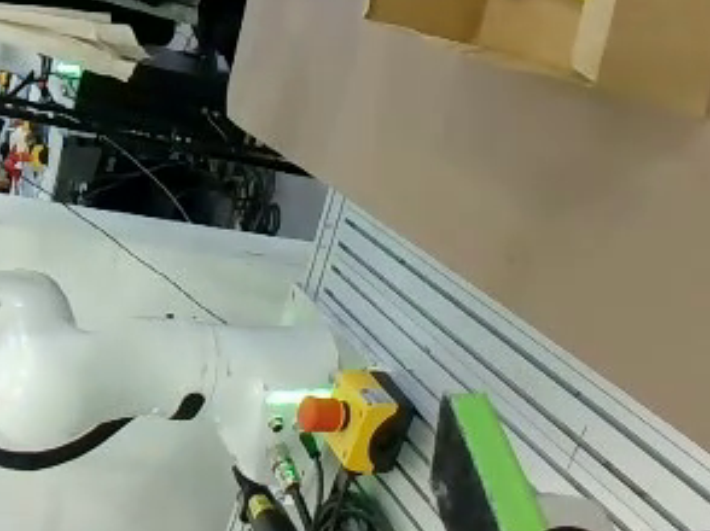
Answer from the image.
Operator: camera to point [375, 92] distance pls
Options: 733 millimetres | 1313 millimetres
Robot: 733 millimetres
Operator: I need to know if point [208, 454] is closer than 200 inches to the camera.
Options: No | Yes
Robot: Yes
